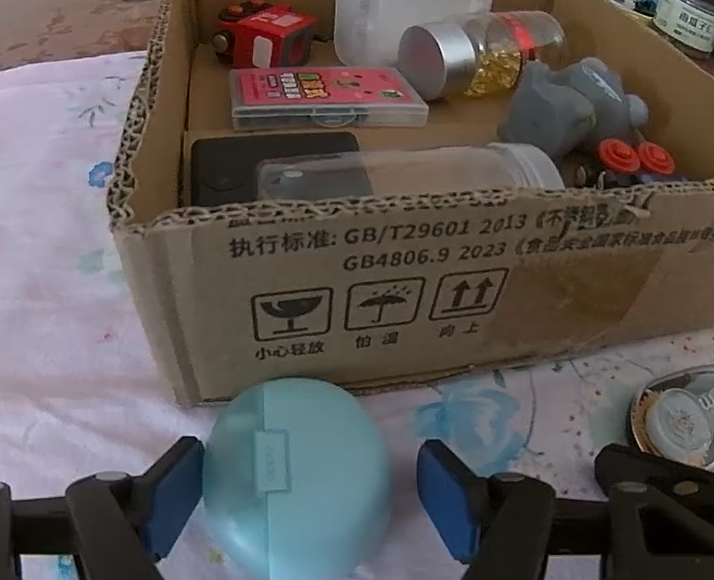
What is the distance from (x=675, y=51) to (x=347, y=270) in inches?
9.18

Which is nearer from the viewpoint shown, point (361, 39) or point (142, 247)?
point (142, 247)

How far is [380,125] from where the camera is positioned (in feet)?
0.809

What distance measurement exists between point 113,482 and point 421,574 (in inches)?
3.52

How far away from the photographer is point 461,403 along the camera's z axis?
0.179 m

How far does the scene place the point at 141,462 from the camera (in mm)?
152

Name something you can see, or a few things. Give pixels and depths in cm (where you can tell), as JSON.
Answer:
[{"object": "red cube", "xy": [265, 32], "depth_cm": 26.0}, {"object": "cardboard box", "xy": [473, 293], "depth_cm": 15.1}, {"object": "light blue oval case", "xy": [296, 479], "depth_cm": 13.1}, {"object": "grey toy", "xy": [571, 108], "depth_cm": 21.3}, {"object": "pink case", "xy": [325, 97], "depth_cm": 24.1}, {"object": "clear bottle", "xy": [412, 172]}]

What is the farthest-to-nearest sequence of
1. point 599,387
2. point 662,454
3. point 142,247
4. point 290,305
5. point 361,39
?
point 361,39 > point 599,387 > point 662,454 > point 290,305 > point 142,247

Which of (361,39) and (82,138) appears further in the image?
(361,39)

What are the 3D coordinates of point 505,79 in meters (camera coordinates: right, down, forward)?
(0.079, -0.110, 0.273)

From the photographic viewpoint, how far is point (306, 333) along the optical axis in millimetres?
147

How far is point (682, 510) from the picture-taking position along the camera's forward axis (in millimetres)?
81

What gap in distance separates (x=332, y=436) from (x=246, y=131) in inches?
5.95

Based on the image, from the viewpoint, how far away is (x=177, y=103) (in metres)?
0.212

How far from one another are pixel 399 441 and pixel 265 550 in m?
0.059

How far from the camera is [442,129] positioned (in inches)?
10.18

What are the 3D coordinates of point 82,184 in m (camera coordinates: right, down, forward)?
(-0.124, -0.049, 0.232)

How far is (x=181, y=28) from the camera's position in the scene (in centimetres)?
24.2
